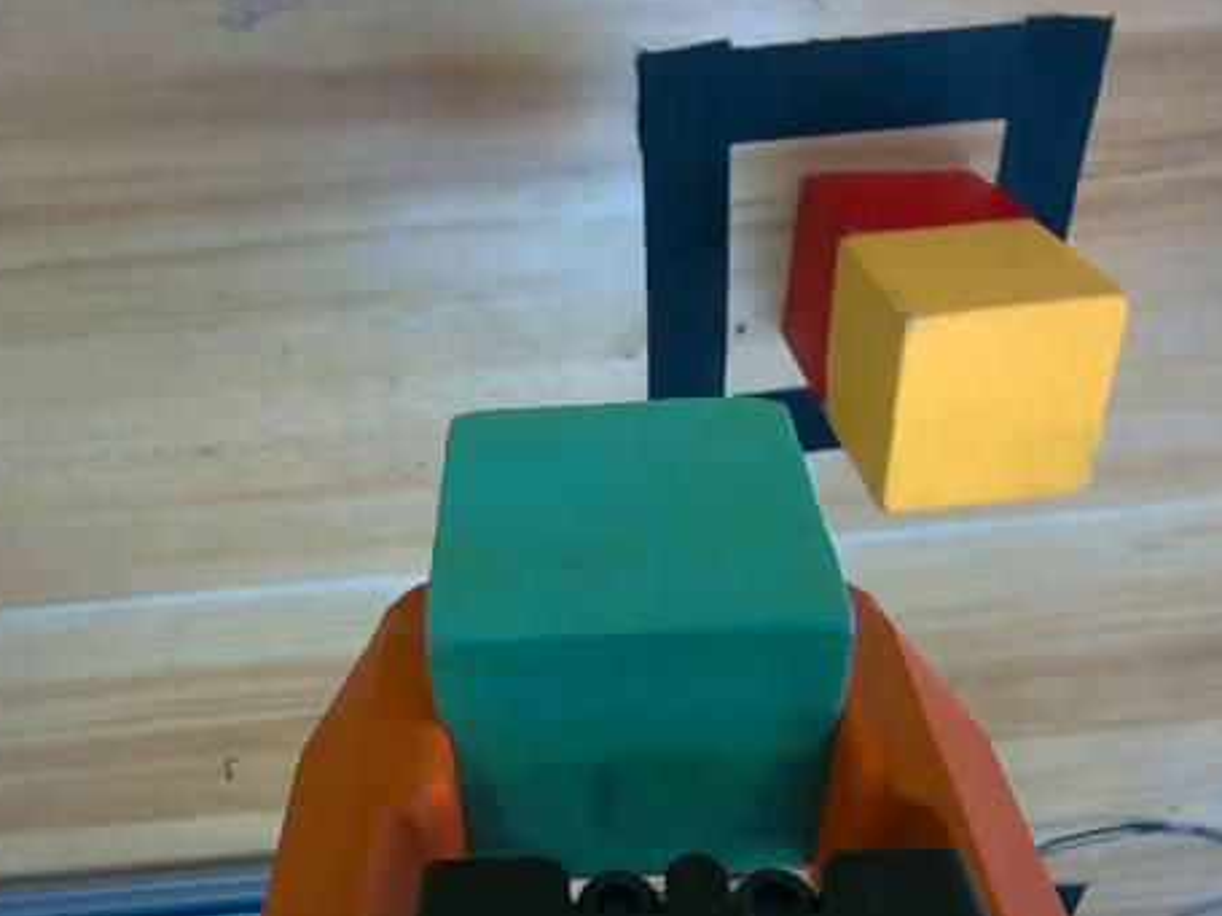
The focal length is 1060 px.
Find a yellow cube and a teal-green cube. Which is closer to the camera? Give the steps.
Yellow cube: at (976, 334), depth: about 17.6 cm
Teal-green cube: at (643, 621), depth: about 10.4 cm
Compare the depths: 10.4 < 17.6
Answer: teal-green cube
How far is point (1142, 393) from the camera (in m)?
0.279
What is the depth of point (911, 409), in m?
0.184
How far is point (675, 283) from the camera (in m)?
0.253
